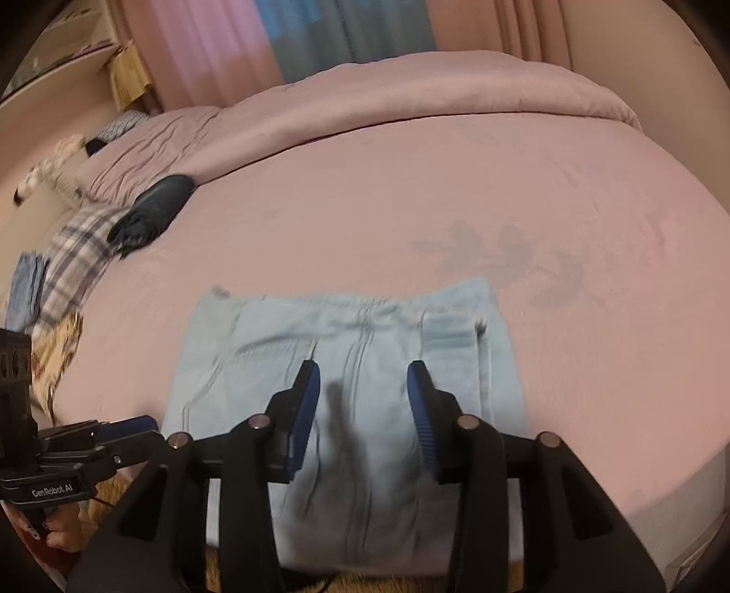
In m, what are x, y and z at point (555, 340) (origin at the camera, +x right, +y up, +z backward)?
(0.122, -0.027, -0.150)

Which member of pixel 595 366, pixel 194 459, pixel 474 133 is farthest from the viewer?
pixel 474 133

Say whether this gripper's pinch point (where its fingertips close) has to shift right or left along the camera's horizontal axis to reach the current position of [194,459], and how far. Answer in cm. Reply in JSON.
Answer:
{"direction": "left", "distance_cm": 5.3}

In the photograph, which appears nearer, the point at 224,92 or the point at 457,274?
the point at 457,274

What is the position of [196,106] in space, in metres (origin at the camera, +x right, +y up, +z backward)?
(-0.870, 0.982, -0.971)

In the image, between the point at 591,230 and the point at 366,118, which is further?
the point at 366,118

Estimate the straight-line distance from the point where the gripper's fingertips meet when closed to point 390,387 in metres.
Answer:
0.029

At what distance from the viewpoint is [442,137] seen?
402 mm

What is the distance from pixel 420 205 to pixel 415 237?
5.5 centimetres

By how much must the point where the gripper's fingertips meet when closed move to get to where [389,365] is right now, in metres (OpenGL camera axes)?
(0.012, -0.002, -0.031)

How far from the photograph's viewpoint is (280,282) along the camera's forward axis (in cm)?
25.8

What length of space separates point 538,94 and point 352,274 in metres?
0.594

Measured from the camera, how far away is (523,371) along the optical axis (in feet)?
0.474

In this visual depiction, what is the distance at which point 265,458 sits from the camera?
6.7 centimetres

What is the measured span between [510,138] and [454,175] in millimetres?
169

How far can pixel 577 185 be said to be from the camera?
0.814 feet

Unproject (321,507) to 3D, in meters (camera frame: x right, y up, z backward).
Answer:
(-0.023, -0.108, -0.115)

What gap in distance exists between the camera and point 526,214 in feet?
0.778

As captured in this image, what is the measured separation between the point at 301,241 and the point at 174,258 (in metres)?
0.263

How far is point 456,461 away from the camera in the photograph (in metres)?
0.065

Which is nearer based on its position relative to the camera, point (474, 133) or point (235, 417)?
point (235, 417)

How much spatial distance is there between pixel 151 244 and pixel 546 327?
2.277 ft

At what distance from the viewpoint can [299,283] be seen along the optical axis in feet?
0.818

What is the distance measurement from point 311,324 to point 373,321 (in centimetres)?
4.3

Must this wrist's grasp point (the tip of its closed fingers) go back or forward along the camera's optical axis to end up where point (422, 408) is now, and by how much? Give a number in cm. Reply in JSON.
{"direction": "back", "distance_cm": 3.7}

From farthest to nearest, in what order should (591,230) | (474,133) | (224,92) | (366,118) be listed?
(224,92) > (366,118) > (474,133) > (591,230)

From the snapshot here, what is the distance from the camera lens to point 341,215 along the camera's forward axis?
31.0 cm
